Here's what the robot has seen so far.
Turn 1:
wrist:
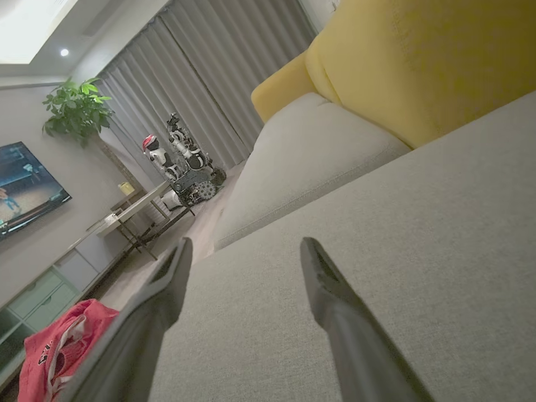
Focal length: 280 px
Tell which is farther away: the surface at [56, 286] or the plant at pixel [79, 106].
plant at pixel [79, 106]
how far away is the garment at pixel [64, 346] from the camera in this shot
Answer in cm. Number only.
39.7
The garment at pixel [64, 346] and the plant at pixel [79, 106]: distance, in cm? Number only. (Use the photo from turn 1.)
349.7
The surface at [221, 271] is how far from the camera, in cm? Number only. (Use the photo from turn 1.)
45.7
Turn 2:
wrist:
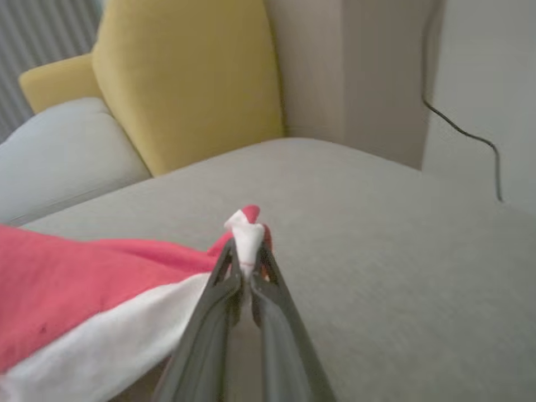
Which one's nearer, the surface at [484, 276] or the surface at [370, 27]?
surface at [484, 276]
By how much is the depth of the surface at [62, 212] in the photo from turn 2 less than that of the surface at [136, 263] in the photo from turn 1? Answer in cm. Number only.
214.9
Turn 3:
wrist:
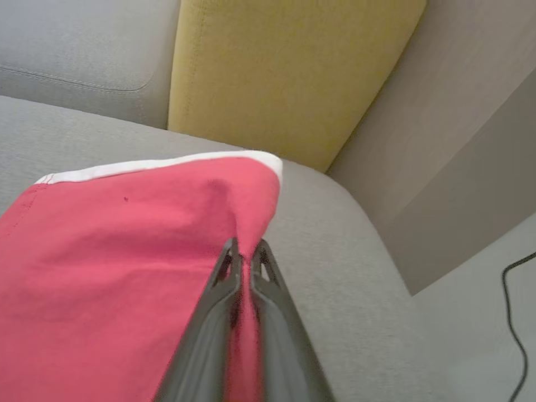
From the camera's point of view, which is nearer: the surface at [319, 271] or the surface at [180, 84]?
surface at [319, 271]
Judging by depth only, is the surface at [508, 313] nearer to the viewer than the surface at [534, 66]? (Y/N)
N
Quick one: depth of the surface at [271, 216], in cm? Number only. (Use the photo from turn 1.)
70.4
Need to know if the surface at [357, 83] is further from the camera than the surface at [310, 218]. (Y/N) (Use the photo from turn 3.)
Y
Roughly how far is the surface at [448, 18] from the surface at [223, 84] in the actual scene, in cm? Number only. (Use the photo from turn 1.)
348.9
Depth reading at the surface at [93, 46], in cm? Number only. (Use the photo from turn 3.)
45.3
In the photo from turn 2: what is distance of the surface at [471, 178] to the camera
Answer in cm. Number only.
55.9
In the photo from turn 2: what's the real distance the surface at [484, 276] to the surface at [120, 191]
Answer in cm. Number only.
42.2
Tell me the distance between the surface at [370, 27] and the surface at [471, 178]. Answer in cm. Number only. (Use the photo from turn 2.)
33.9
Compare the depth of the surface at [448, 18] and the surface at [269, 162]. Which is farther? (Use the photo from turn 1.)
surface at [269, 162]
